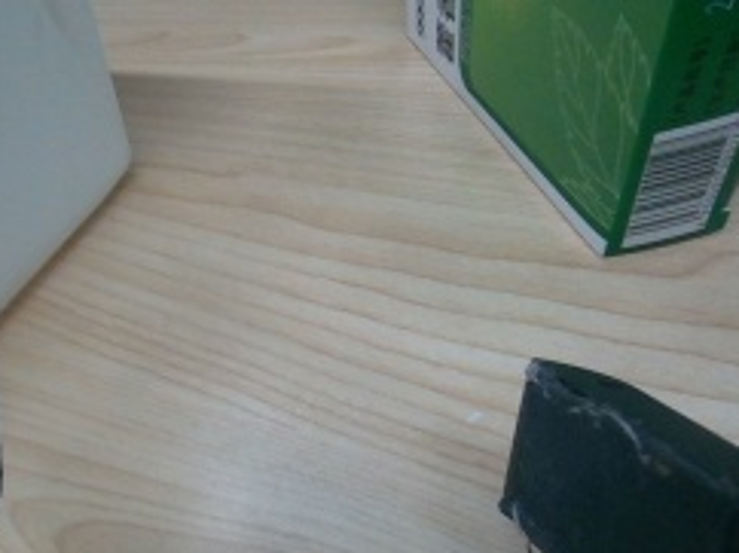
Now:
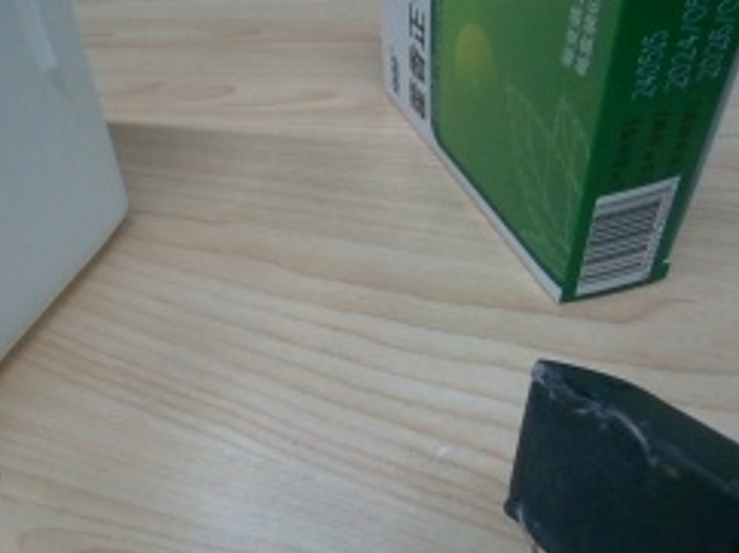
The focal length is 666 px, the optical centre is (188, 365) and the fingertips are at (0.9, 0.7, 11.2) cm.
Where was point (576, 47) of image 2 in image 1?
out of view
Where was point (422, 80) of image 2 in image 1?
[452, 18]
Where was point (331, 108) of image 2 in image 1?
[350, 55]
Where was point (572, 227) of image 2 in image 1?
[624, 168]
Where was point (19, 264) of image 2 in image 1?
[13, 215]
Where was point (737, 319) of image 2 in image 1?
out of view
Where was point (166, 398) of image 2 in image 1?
[170, 359]
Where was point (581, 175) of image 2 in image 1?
[638, 108]
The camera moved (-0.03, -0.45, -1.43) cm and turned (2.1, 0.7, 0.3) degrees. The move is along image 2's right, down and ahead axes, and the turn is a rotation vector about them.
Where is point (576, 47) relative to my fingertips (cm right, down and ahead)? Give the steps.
Same point in image 1: out of view, so can't triangulate
Estimated depth ≈ 14.1 cm
Right of the camera = (x − centre x) × depth ÷ focal length = (576 − 188) × 14.1 ÷ 666 = 8.2 cm
Down from the camera = (y − centre y) × depth ÷ focal length = (47 − 365) × 14.1 ÷ 666 = -6.7 cm
Offset = (right, down, depth) − fingertips = (8.2, -6.7, 14.1) − (0.9, 0.7, 11.2) = (7.3, -7.4, 2.9) cm
Would closing now pinch that exact spot? no
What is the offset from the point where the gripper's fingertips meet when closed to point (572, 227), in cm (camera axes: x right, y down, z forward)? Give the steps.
Same point in image 1: (624, 168)
Lens distortion: small
Without the rotation = (624, 168) rotated by (-2.1, -0.7, -0.3) degrees = (607, 193)
Parallax in x = 607 − 572 = 35 px
Pixels from centre = 607 − 188 = 419 px
Depth = (focal length × move right − pixels from centre × move ahead) ÷ parallax = (666 × (-0.03) − 419 × (-1.43)) ÷ 35 = (-19.98 − (-599.17)) ÷ 35 = 579.19 ÷ 35 = 16.5 cm
Right of the camera = (x − centre x) × depth ÷ focal length = (572 − 188) × 16.5 ÷ 666 = 9.5 cm
Down from the camera = (y − centre y) × depth ÷ focal length = (227 − 365) × 16.5 ÷ 666 = -3.4 cm
Offset = (right, down, depth) − fingertips = (9.5, -3.4, 16.5) − (0.9, 0.7, 11.2) = (8.6, -4.1, 5.3) cm
Would closing now pinch that exact spot? no
